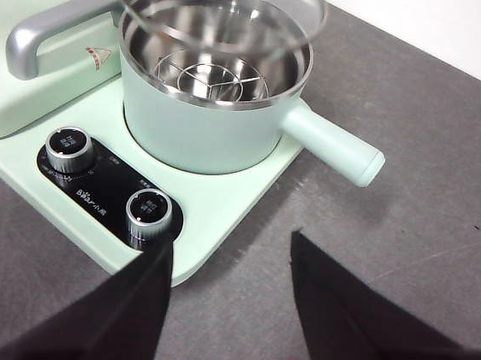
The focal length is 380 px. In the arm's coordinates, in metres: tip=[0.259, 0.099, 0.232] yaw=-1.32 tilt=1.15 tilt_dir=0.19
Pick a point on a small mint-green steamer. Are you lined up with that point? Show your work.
Small mint-green steamer: pixel (210, 112)
Where the gripper would land, going straight down: below the image
Gap right in the image ≈ -0.006 m
Gap up in the image ≈ 0.146 m
Image right, in the arm's axes = (cos(yaw), sin(yaw)) = (cos(-1.32), sin(-1.32)) = (0.248, -0.969)
Image up, in the arm's axes = (-sin(yaw), cos(yaw)) = (0.969, 0.248)
Move = gap right × image right + gap up × image up = -0.006 × (0.248, -0.969) + 0.146 × (0.969, 0.248) = (0.140, 0.042) m
New position = tip + move = (0.259, 0.099) + (0.140, 0.042) = (0.399, 0.141) m
Distance to move = √(0.140² + 0.042²) = 0.146 m
Lined up (within 0.02 m)? 0.146 ≥ 0.02, so no
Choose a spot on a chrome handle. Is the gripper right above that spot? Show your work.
Chrome handle: pixel (46, 24)
Where the gripper would land, going straight down: below the image
Gap right in the image ≈ -0.140 m
Gap up in the image ≈ 0.223 m
Image right, in the arm's axes = (cos(yaw), sin(yaw)) = (cos(-1.32), sin(-1.32)) = (0.248, -0.969)
Image up, in the arm's axes = (-sin(yaw), cos(yaw)) = (0.969, 0.248)
Move = gap right × image right + gap up × image up = -0.140 × (0.248, -0.969) + 0.223 × (0.969, 0.248) = (0.181, 0.191) m
New position = tip + move = (0.259, 0.099) + (0.181, 0.191) = (0.440, 0.290) m
Distance to move = √(0.181² + 0.191²) = 0.263 m
Lined up (within 0.02 m)? 0.263 ≥ 0.02, so no
